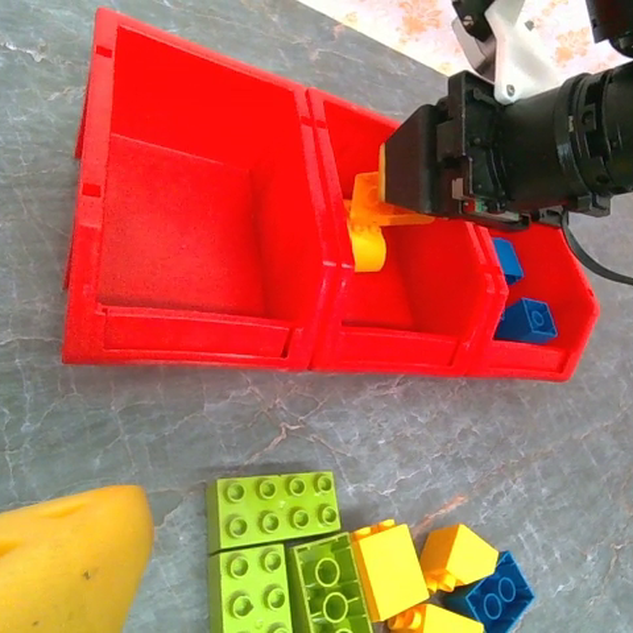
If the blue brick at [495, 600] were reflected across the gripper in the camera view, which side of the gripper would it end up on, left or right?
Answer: left
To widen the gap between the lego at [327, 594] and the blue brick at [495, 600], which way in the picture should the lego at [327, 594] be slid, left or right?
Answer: left
